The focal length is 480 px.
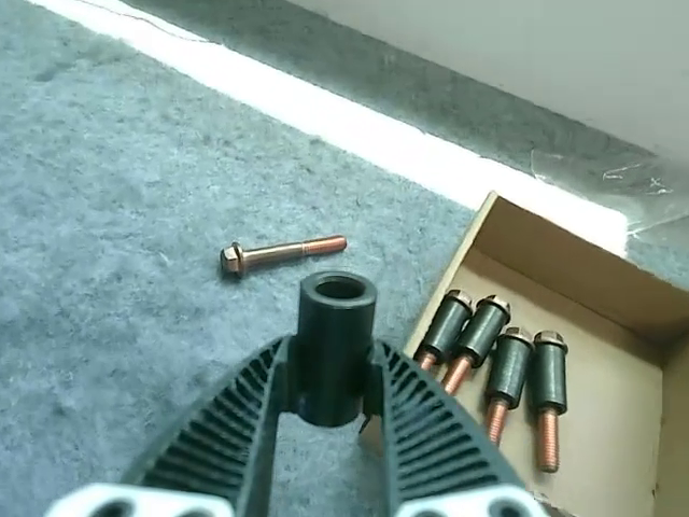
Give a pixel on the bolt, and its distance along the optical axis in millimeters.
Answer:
(282,253), 281 millimeters

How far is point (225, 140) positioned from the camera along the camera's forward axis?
1.110ft

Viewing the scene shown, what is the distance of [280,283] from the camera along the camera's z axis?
27.8 cm

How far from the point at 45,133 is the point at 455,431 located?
0.323 m

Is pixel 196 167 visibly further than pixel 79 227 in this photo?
Yes

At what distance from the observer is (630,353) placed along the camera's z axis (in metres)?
0.299

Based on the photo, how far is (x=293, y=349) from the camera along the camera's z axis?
0.123 meters

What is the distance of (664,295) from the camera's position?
0.924 ft

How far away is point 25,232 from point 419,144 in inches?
10.60

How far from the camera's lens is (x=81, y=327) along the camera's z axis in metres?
0.238

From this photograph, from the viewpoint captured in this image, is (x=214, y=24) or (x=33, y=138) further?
(x=214, y=24)

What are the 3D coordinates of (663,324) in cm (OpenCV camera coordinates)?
(18.6, 4.0, 29.6)

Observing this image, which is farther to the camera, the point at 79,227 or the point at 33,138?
the point at 33,138

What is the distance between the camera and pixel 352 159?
1.167 feet

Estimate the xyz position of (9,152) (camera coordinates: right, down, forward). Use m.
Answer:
(-0.209, -0.064, 0.292)

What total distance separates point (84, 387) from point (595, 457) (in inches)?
10.01

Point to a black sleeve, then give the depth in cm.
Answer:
(335, 343), 11.7 cm

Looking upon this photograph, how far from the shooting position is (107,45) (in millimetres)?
371

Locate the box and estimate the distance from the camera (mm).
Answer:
(614,291), 296 mm

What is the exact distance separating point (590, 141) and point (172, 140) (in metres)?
0.353
